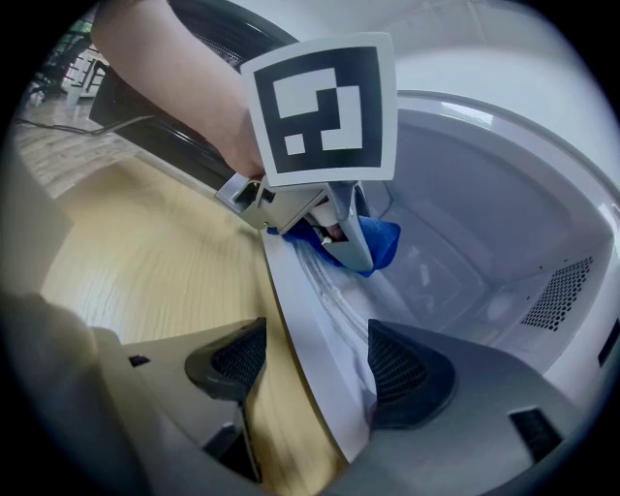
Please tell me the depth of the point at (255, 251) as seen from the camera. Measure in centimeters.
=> 18.1
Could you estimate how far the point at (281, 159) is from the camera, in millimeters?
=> 77
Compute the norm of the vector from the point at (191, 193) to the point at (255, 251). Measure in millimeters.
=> 125
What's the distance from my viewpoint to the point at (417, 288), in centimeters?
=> 27.1
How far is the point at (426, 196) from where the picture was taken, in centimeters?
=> 22.8
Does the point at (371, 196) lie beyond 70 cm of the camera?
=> No
